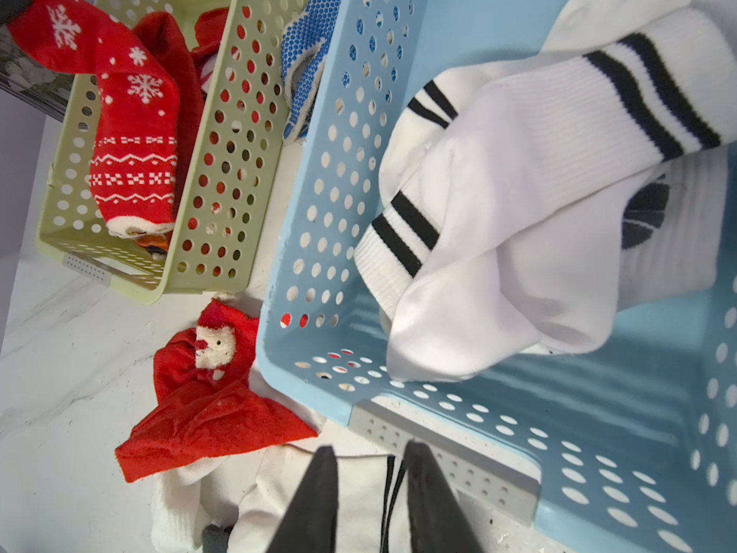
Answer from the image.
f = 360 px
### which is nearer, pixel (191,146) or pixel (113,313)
pixel (191,146)

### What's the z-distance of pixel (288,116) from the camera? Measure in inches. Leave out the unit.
12.1

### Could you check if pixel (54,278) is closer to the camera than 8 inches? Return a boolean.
false

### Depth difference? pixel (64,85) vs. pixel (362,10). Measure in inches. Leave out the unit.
8.4

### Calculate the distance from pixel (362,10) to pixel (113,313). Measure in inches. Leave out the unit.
15.7

